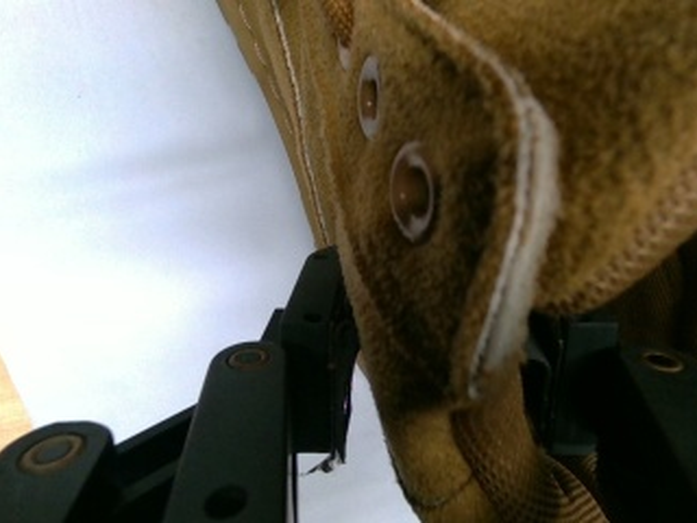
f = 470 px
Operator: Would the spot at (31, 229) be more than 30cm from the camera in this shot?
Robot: nope
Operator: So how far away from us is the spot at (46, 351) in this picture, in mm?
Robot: 185
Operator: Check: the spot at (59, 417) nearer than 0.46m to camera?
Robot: yep
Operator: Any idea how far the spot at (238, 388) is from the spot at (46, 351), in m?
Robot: 0.16
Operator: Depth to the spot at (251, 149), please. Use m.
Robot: 0.18
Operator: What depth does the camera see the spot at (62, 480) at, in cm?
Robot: 5
